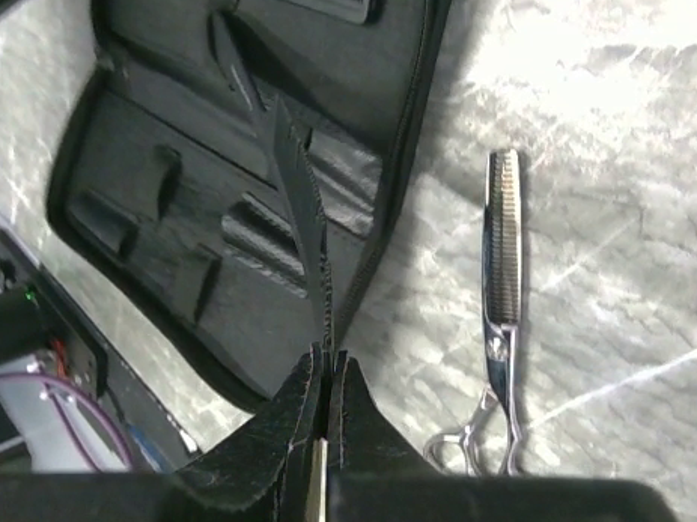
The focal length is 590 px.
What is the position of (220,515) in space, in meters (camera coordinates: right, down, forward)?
(-0.009, 0.018, 0.041)

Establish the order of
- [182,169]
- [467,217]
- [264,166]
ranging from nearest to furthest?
[467,217] → [264,166] → [182,169]

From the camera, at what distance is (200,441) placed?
0.411 metres

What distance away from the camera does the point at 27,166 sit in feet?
1.585

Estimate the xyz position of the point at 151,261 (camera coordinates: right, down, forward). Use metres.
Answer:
(-0.119, 0.000, 0.358)

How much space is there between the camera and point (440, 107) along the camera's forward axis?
20.9 centimetres

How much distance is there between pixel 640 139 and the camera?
16.7cm

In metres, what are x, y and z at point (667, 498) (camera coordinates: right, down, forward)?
(0.106, 0.079, 0.189)

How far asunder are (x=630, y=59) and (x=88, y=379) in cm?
47.4

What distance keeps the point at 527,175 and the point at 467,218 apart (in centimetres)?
2.8

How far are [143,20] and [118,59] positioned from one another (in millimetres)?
34

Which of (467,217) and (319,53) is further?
(319,53)

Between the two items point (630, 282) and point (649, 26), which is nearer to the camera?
point (649, 26)

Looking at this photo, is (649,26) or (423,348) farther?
(423,348)

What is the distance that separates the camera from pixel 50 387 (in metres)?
0.605

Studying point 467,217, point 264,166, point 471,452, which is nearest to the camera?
point 467,217

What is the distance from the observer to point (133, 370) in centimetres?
45.5

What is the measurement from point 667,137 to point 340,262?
12.9 cm

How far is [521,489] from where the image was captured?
3.2 cm

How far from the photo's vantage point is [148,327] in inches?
16.36

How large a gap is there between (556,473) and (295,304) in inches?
5.29

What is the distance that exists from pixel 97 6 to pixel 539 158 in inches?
10.18

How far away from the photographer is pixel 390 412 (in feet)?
0.882
